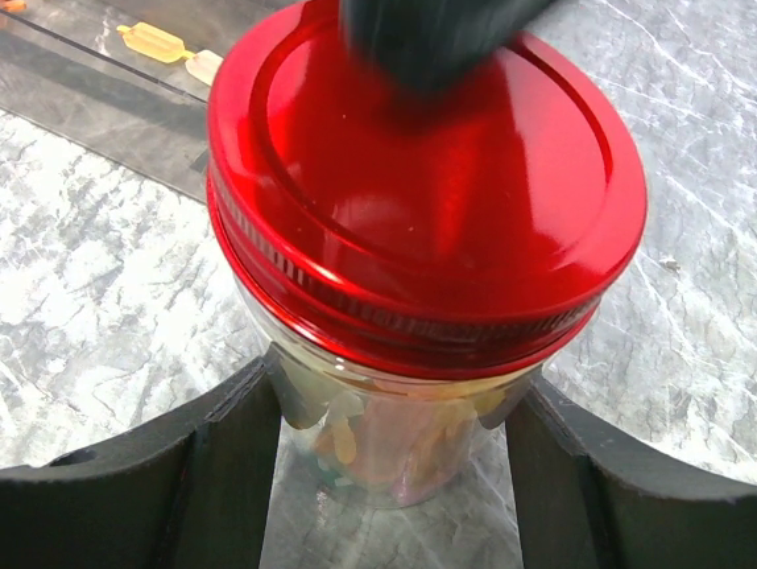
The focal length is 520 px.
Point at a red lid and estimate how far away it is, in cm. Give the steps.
Location: (443, 238)
Edge pixels: (210, 151), (637, 241)
Apparent size = sqrt((637 - 210)**2 + (241 - 151)**2) = 436 px
True size ~ 5.2 cm
Distance from the camera = focal length * true size / apparent size = 520 * 5.2 / 436 = 6.2 cm
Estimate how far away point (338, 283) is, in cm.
5.4
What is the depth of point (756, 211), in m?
0.256
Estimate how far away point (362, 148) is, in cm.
6.3
